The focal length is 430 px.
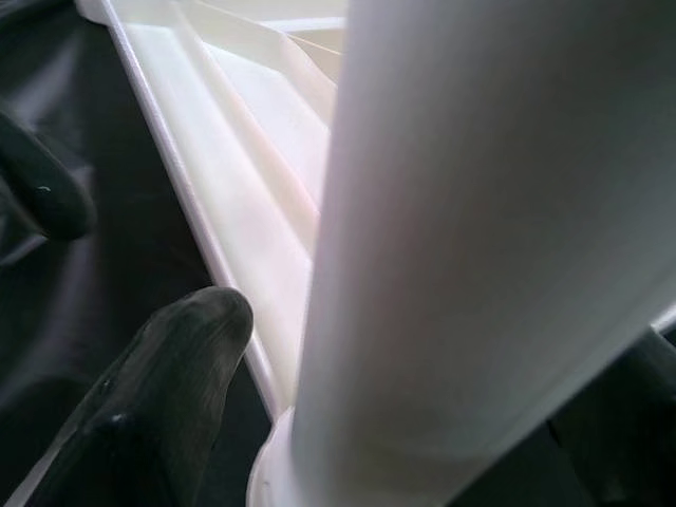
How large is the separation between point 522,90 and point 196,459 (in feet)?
0.312

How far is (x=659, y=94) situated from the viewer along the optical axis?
0.088 meters

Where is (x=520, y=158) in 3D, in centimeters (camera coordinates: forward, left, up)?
(9.0, -3.8, 1.9)

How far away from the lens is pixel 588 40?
0.090m

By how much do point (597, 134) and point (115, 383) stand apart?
105 mm

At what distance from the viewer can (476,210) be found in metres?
0.095

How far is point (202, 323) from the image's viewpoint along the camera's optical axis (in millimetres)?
74

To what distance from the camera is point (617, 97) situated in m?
0.086

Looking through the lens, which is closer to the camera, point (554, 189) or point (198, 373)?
point (198, 373)

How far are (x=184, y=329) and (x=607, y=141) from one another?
94mm

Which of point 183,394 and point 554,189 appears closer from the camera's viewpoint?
point 183,394

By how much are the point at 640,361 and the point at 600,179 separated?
0.045 m

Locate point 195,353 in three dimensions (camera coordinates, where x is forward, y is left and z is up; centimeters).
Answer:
(6.9, 2.3, -1.7)

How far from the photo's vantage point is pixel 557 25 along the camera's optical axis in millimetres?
96

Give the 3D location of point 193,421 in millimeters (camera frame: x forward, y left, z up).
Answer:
(67, 23, -27)

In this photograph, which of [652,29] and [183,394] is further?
[652,29]

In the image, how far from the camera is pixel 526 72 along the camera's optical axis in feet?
0.306

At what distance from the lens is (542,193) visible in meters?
0.093

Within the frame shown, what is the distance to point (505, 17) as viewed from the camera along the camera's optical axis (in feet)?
0.363
